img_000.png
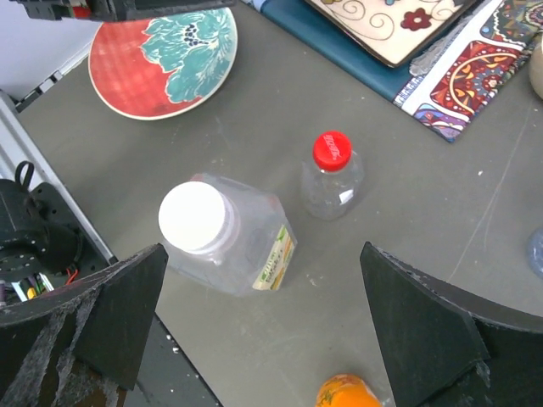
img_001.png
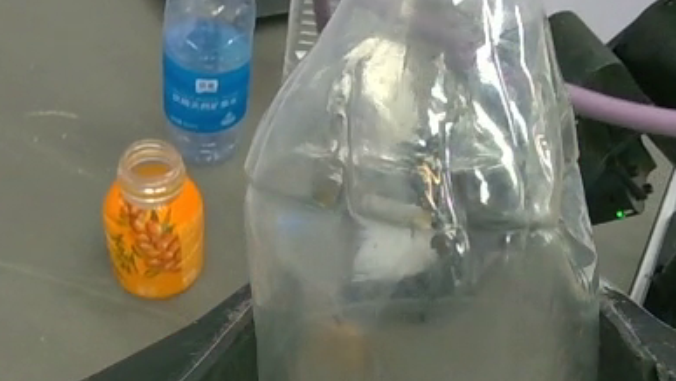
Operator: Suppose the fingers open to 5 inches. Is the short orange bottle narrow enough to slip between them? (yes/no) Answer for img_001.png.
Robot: yes
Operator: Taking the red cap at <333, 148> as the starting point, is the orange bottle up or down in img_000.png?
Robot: down
